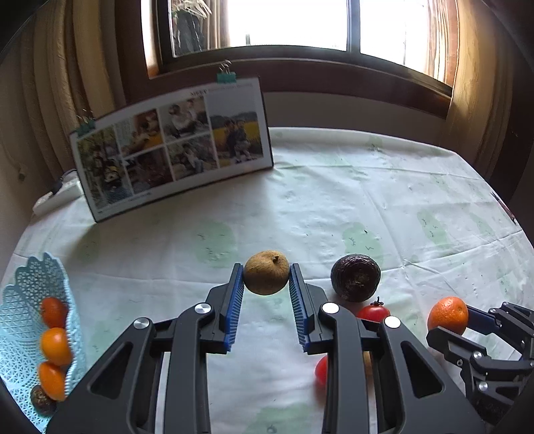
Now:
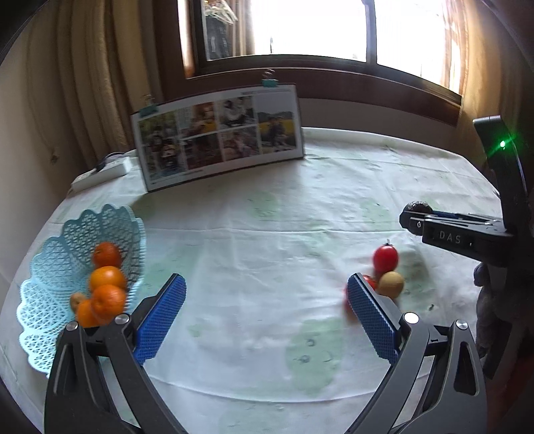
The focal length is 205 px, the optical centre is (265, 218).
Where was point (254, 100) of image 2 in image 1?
[206, 101]
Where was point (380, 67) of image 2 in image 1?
[362, 56]
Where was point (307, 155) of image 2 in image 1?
[277, 164]
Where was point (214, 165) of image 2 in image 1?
[163, 186]
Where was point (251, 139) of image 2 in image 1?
[205, 151]
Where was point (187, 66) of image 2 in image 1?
[150, 64]
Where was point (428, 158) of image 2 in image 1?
[420, 158]
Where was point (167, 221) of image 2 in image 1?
[110, 265]
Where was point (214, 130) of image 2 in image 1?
[159, 144]
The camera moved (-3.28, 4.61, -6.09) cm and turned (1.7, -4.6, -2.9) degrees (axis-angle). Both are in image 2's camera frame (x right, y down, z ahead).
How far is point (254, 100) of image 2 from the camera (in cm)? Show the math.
Same point in image 1: (206, 101)
Lens distortion: too large to triangulate
Depth ≈ 30.4 cm
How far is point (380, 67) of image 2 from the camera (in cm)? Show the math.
Same point in image 1: (362, 56)
Lens distortion: too large to triangulate
Depth ≈ 57.5 cm
